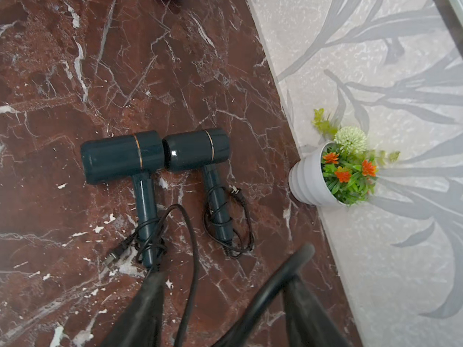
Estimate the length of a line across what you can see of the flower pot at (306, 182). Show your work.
Real span ≈ 10.5 cm
Opposite edges: (309, 154), (318, 205)
Apparent span = √((318 − 309)² + (205 − 154)²) = 52 px
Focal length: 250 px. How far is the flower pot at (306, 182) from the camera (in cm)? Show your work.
Depth = focal length × real span / apparent span = 250 × 10.5 / 52 = 50.5 cm
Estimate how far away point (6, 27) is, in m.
0.412
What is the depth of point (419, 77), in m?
0.448
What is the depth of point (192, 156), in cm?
43.7
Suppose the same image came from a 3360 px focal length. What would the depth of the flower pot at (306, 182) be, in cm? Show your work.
Depth = focal length × real span / apparent span = 3360 × 10.5 / 52 = 678.5 cm
